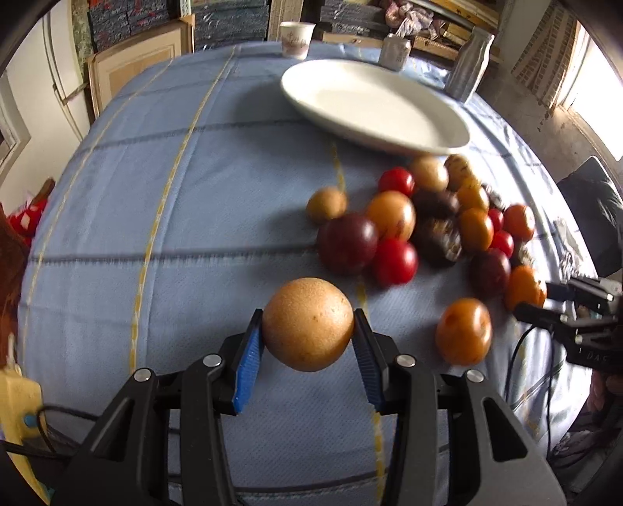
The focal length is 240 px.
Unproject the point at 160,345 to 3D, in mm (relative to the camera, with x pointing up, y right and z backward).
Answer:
(-57, -96, -126)

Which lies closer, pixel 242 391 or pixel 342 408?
pixel 242 391

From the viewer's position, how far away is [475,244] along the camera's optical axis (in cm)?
16.2

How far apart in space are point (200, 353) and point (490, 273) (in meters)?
0.21

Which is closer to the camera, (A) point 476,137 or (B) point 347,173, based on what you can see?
(B) point 347,173

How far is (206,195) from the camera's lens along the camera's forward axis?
7.19 inches

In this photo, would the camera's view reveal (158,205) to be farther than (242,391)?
Yes

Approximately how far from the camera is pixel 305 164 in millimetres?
208

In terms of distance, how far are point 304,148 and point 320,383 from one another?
204mm

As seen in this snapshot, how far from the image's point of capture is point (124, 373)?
0.11m

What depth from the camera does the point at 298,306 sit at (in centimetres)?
10.2

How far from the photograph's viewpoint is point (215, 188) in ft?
0.61

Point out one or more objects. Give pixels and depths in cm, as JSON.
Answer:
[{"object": "round tan fruit", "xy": [307, 323], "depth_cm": 9.8}]

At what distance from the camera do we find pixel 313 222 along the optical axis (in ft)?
0.59

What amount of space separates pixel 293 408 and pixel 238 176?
0.599ft

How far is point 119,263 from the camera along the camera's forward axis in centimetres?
14.6

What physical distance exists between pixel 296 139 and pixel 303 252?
131 millimetres

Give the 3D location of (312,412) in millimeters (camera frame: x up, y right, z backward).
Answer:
(-91, 2, -120)
